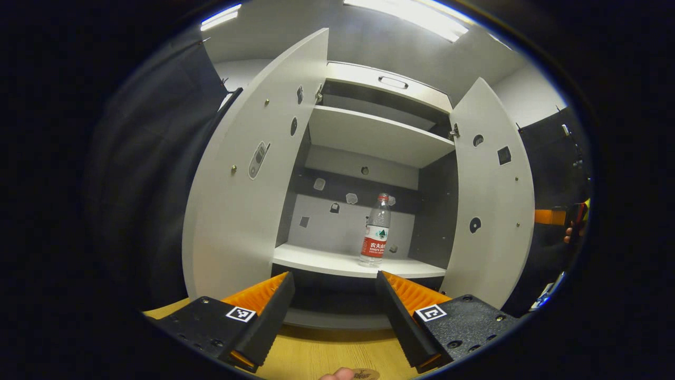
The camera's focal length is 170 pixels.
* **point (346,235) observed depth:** 26.0 inches.
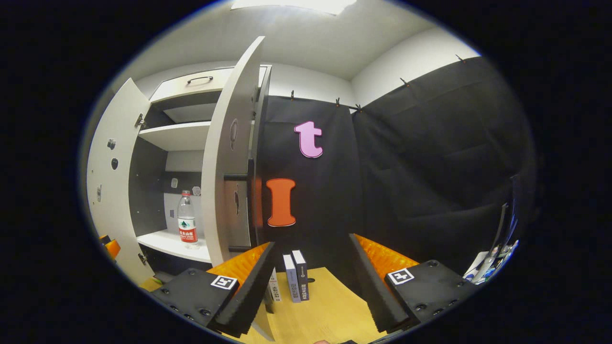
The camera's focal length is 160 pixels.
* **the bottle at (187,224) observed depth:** 14.1 inches.
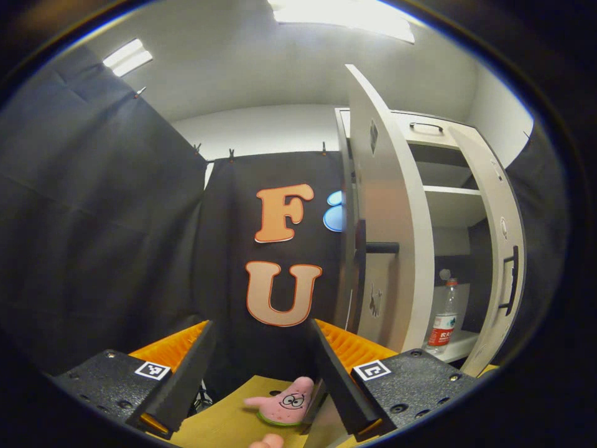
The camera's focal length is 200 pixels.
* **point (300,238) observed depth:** 34.7 inches.
